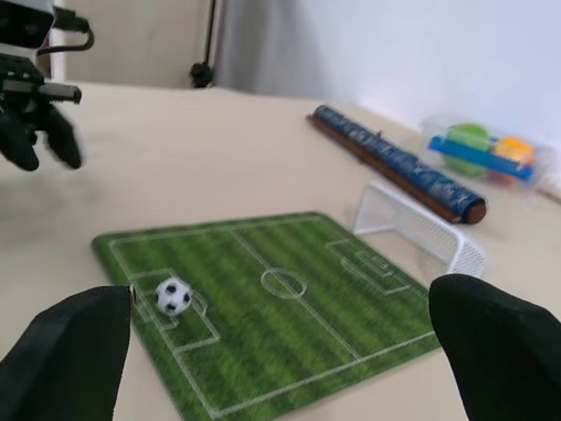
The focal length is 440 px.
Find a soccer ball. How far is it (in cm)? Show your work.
Pixel: (173, 294)
Endpoints: (173, 277), (173, 315)
Apparent size = 315 - 277 = 38 px
Real size ≈ 2.4 cm
Depth = focal length * real size / apparent size = 440 * 2.4 / 38 = 27.8 cm
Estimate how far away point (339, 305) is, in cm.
32.9
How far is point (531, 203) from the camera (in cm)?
65.4
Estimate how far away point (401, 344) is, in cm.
30.3
